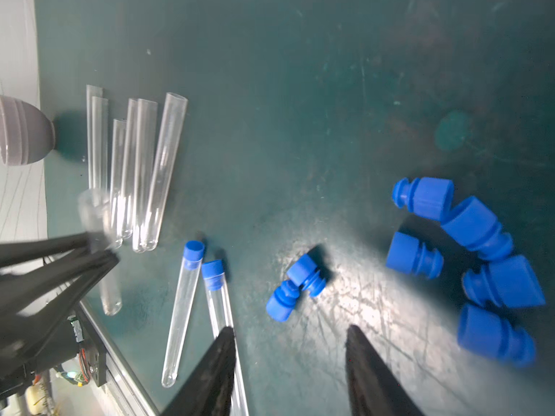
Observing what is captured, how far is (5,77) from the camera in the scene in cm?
51.5

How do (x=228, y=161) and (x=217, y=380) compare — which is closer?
(x=217, y=380)

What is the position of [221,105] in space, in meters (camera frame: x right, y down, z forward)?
(-0.042, -0.073, 0.187)

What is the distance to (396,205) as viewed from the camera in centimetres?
11.7

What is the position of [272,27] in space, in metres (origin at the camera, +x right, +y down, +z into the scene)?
(-0.003, -0.107, 0.152)

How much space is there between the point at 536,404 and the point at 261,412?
16.5cm

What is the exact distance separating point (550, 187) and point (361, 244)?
74mm

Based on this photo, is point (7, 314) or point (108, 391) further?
point (108, 391)

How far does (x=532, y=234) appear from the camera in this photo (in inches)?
3.48

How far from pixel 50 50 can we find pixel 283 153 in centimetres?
58.2

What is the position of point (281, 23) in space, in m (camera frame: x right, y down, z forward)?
(0.002, -0.106, 0.148)

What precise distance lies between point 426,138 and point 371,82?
3.8 centimetres

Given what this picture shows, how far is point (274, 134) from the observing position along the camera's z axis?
158mm

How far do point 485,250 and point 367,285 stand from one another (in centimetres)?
5.5

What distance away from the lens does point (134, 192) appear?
10.98 inches

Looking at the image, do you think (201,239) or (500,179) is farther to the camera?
(201,239)

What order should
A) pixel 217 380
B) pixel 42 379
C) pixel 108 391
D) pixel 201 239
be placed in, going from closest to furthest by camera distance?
pixel 217 380
pixel 201 239
pixel 108 391
pixel 42 379

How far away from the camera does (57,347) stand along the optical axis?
41.4cm

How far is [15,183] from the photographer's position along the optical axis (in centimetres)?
55.3

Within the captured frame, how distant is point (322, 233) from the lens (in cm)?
14.3

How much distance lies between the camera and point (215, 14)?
18.3cm

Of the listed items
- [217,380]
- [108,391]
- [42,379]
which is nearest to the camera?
[217,380]

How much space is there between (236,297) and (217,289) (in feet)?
0.05
